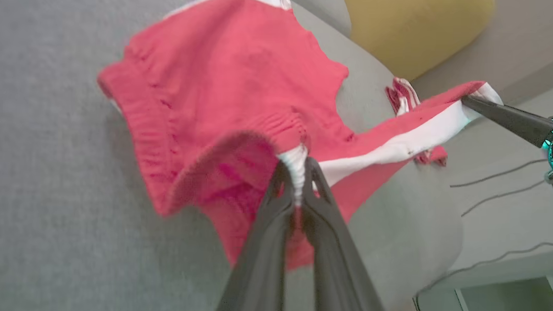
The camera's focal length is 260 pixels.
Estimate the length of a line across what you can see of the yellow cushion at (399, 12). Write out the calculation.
Physical size ≈ 43.8 cm
Edges: (349, 12), (492, 12)
Size in pixels = 492 - 349 = 143 px
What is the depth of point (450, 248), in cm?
45.3
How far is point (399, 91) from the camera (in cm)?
55.1
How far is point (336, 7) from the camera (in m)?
0.736
